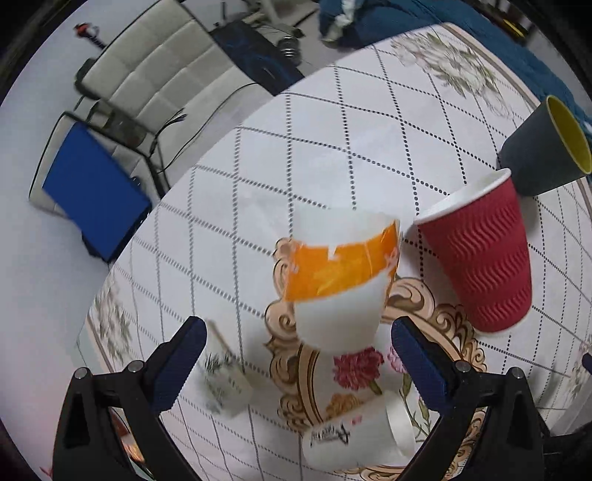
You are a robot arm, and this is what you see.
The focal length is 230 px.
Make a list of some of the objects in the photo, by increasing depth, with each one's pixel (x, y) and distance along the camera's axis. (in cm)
1. white orange paper cup: [343, 263], 12.0 cm
2. white paper cup: [348, 320], 12.7 cm
3. white paper cup: [223, 390], 16.0 cm

